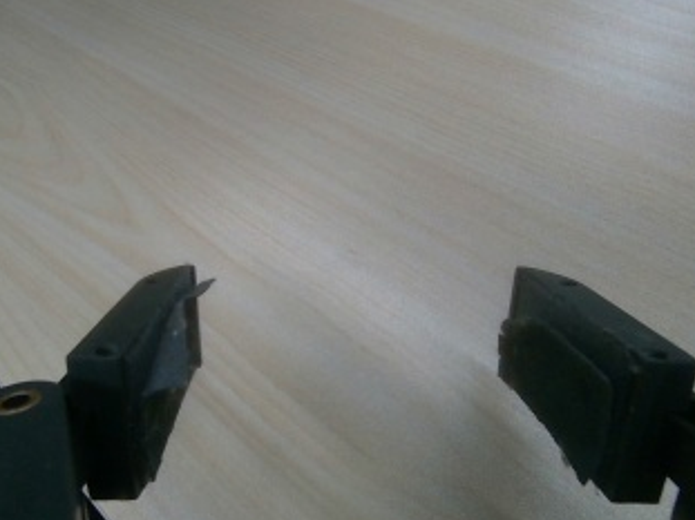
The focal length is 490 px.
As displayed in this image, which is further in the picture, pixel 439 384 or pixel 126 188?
pixel 126 188

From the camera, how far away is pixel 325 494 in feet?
0.393

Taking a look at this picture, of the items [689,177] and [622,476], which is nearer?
[622,476]

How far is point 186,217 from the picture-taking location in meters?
0.162

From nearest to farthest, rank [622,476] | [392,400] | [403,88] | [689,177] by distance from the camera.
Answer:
[622,476] → [392,400] → [689,177] → [403,88]

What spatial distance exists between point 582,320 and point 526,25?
5.91 inches

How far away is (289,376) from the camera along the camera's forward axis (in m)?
0.134

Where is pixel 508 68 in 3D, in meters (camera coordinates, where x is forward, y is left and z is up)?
(0.179, -0.057, 0.069)

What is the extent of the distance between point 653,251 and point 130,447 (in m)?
0.141

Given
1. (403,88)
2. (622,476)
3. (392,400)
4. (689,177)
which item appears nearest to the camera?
(622,476)

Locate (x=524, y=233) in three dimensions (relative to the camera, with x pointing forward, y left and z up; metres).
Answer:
(0.148, -0.052, 0.008)

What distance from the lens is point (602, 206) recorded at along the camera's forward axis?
0.149 m

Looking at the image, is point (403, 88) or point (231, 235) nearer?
point (231, 235)

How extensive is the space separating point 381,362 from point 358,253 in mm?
35

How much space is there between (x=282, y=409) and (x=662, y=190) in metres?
0.127

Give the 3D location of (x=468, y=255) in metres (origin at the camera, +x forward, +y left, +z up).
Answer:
(0.146, -0.035, 0.001)

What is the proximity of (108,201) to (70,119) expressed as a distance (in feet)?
0.169

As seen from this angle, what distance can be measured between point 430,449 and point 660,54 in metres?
0.154

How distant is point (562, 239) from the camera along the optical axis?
0.478 ft

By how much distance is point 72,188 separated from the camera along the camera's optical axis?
173 mm

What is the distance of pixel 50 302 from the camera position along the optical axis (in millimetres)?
152

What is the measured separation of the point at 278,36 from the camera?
0.659ft

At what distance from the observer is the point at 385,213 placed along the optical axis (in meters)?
0.156
